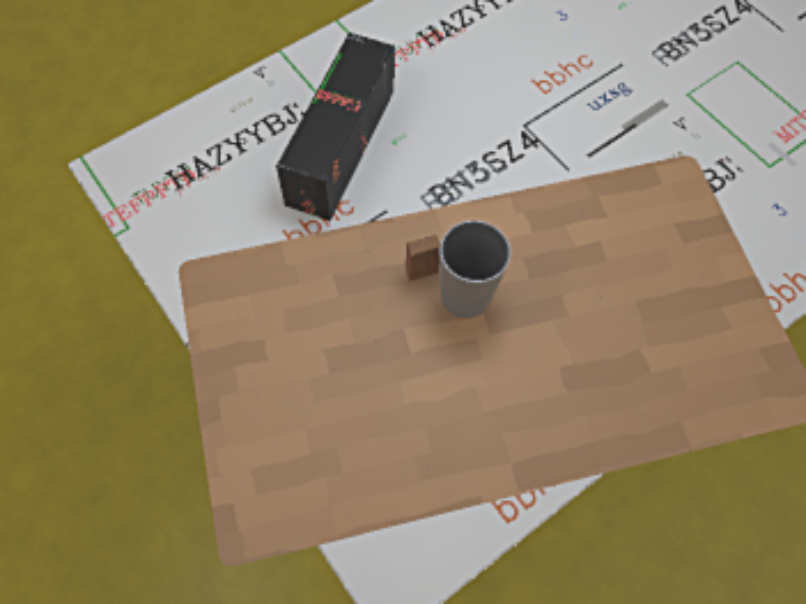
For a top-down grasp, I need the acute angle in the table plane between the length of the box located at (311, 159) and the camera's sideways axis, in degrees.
69°.
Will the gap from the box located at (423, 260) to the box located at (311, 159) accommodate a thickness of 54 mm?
Yes.
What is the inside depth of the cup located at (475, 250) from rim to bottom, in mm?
87 mm.
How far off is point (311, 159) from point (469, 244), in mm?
179 mm.
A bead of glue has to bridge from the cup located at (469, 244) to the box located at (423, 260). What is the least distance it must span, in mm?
7 mm.
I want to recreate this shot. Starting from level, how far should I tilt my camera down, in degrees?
65°.
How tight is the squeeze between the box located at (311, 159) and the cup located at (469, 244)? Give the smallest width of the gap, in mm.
134 mm.
